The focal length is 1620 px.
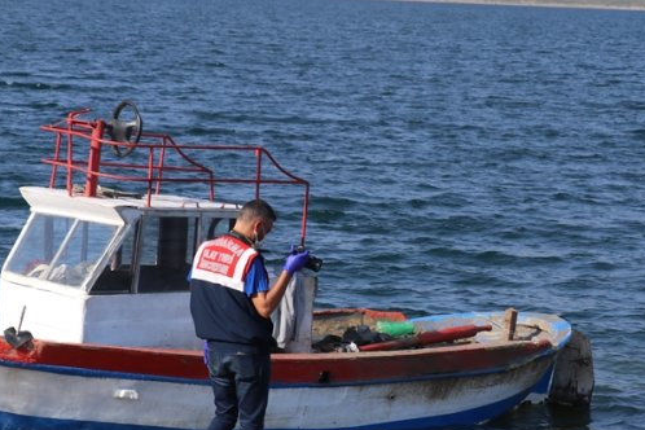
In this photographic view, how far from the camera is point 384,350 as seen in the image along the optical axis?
17596mm

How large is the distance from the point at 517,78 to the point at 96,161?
60499mm

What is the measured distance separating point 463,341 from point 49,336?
505 cm

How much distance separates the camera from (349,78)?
71.1m

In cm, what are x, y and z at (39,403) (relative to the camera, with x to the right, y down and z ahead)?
(-275, 183, 1583)

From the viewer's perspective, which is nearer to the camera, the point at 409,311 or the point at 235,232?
the point at 235,232

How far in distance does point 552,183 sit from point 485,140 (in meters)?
8.22

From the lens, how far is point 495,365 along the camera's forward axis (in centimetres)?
1815

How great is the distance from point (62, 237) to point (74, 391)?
62.1 inches

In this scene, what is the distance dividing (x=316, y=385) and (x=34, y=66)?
54.2m

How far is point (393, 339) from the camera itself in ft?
59.1

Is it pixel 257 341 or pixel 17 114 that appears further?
pixel 17 114

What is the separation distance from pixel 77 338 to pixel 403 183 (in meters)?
22.9

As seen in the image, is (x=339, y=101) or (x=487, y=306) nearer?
(x=487, y=306)

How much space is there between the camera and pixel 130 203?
631 inches

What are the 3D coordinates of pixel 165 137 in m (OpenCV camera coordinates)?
(-1.58, -0.77, 16.44)

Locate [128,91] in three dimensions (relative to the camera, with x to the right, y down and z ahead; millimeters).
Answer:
(-6978, -4453, 59165)

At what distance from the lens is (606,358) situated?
22510 millimetres

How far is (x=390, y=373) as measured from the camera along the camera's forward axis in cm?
1721

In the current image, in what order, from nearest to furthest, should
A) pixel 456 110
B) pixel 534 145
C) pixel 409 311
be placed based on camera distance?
pixel 409 311 → pixel 534 145 → pixel 456 110

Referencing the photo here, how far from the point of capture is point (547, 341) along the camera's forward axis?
18868 mm

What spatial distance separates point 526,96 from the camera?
64.7 meters

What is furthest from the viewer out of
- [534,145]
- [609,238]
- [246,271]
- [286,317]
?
[534,145]
